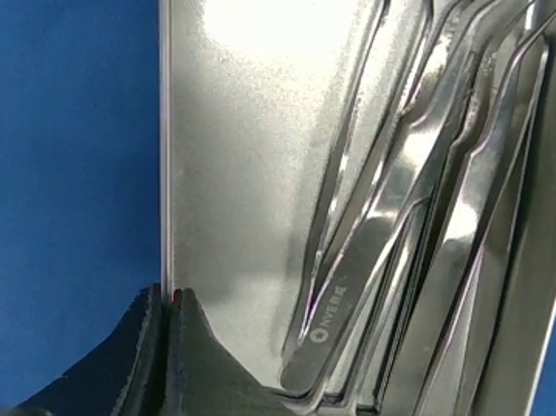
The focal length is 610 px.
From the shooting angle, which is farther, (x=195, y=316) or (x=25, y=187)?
(x=25, y=187)

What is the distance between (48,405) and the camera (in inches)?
2.87

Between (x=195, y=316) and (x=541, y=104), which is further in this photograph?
(x=541, y=104)

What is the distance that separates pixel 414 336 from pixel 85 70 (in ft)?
0.378

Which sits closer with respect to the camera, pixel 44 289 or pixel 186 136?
pixel 186 136

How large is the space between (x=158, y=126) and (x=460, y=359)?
0.351 feet

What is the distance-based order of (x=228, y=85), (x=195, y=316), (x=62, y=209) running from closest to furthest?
(x=195, y=316) < (x=228, y=85) < (x=62, y=209)

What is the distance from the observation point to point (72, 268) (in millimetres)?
176

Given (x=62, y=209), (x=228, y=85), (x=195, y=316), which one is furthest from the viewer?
(x=62, y=209)

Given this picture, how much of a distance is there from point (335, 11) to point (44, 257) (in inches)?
4.15

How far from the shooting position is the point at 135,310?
0.394ft

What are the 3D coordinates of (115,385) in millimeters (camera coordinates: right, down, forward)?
(-23, 25, 82)

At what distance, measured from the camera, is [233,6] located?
0.465 feet

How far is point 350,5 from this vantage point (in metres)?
0.146

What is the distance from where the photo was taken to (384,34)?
149mm

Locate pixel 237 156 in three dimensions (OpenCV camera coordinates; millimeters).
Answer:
(-10, -13, 151)

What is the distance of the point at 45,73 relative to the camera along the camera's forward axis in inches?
6.07

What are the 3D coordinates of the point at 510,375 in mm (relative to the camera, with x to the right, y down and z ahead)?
(65, 47, 179)

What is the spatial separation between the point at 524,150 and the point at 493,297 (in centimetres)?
4.0

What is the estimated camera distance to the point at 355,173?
0.157m

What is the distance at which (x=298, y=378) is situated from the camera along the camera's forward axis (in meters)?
0.174

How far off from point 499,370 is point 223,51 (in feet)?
0.383

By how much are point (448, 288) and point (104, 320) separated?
0.101 metres
